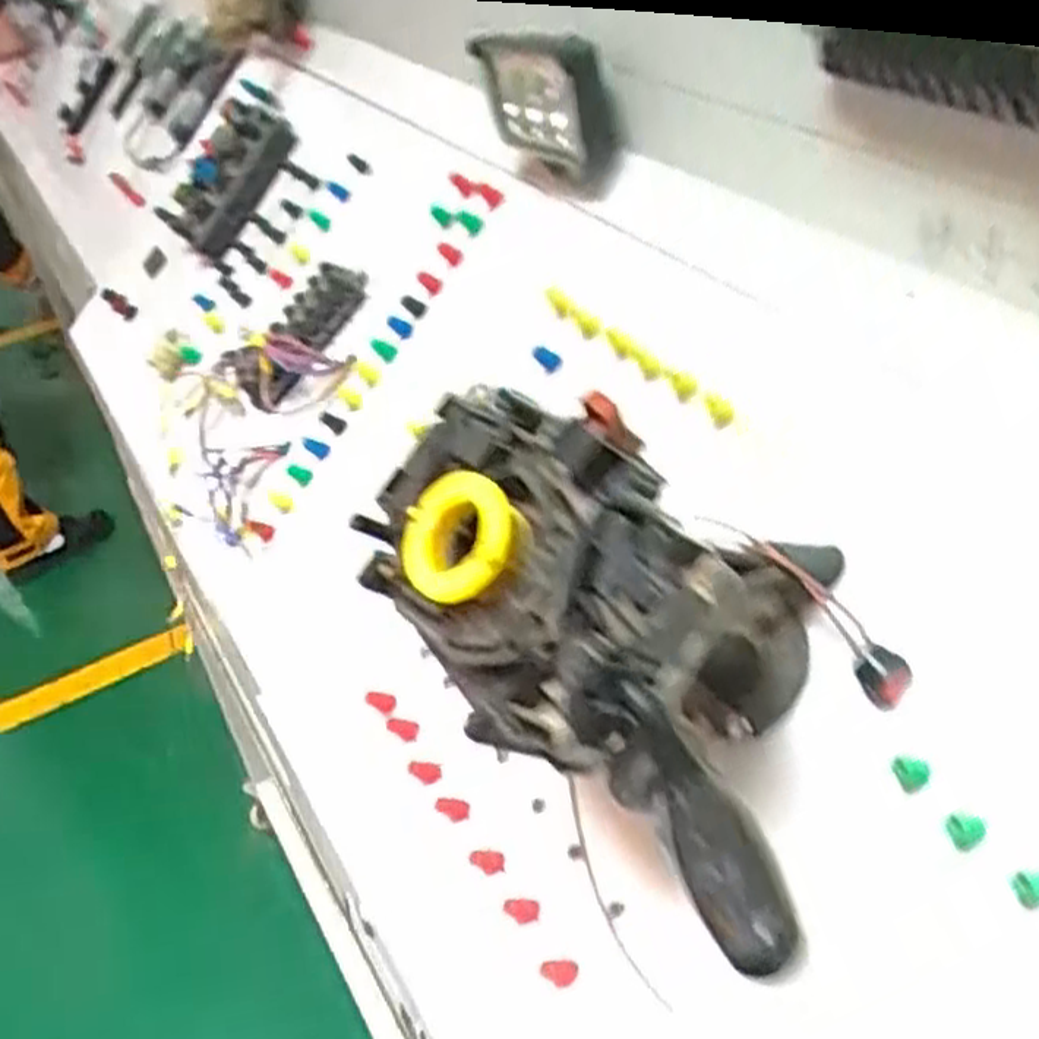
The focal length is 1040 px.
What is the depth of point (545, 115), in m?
0.674
